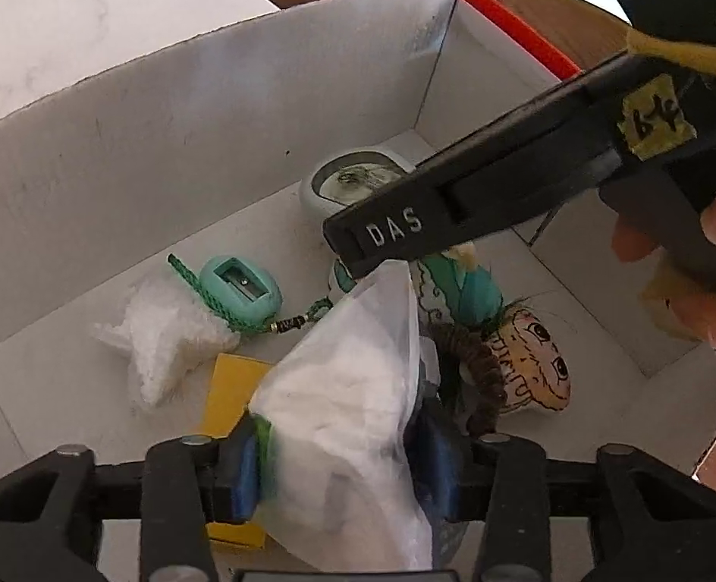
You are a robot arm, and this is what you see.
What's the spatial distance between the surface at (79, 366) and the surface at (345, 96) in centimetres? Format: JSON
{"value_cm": 17.5}
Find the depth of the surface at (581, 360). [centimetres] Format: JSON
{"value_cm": 27.0}
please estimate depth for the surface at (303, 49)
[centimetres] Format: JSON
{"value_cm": 22.1}
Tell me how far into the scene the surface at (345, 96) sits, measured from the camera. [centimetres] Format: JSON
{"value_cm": 26.2}
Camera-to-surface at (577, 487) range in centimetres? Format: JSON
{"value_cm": 9.0}
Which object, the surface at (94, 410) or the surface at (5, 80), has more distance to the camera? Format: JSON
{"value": "surface at (5, 80)"}
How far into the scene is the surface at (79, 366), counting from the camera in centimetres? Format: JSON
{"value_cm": 22.3}
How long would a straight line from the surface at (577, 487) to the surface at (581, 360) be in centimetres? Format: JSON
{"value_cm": 19.5}
